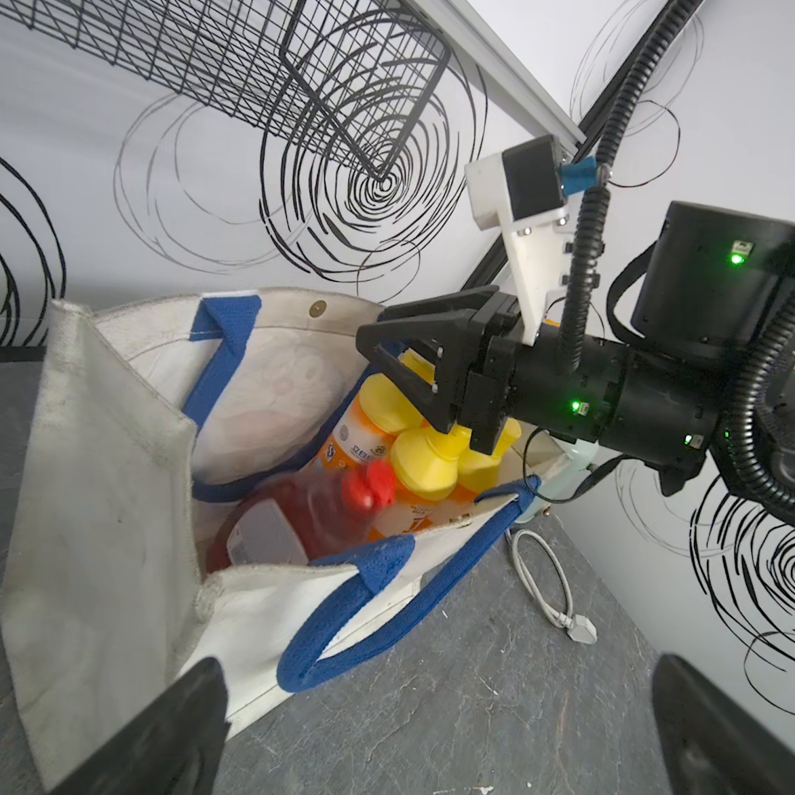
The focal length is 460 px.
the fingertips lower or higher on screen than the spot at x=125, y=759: Higher.
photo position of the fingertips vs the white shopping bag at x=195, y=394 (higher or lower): Lower.
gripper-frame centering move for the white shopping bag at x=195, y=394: 14.5 centimeters left and 2.6 centimeters down.
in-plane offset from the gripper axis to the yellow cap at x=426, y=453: 0.8 centimeters left and 7.9 centimeters down.
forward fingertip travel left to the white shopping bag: 18.6 centimeters.
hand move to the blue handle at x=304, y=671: 6.8 centimeters left, 12.6 centimeters down and 8.8 centimeters forward.
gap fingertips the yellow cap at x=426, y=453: 22.2 centimeters.
